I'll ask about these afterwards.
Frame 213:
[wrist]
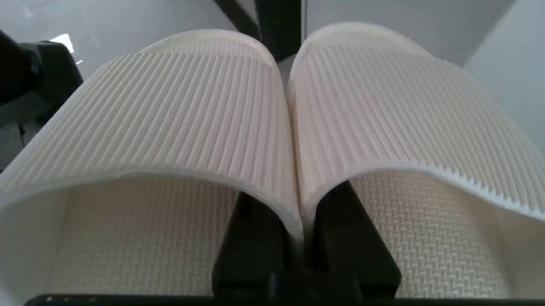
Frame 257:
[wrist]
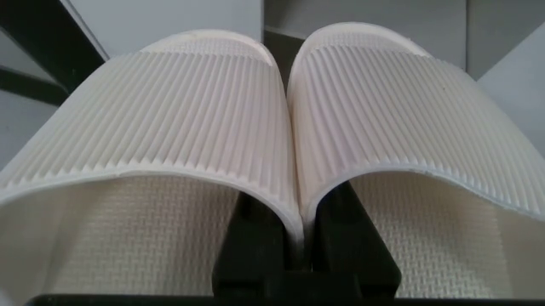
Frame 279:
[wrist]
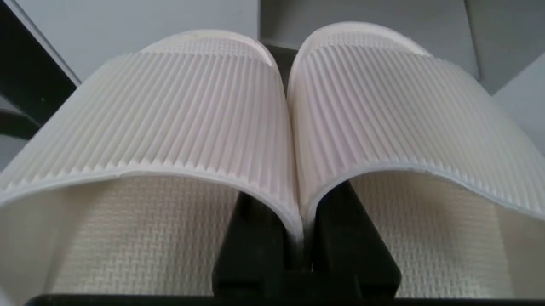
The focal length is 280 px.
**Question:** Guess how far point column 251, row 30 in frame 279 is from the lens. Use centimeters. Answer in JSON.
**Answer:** {"answer_cm": 29.2}

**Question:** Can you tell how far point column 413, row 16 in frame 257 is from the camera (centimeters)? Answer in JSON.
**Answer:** {"answer_cm": 42.7}

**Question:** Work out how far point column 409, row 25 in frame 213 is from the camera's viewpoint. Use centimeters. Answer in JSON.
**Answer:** {"answer_cm": 34.0}

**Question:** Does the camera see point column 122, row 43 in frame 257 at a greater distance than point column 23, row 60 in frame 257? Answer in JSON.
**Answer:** {"answer": false}

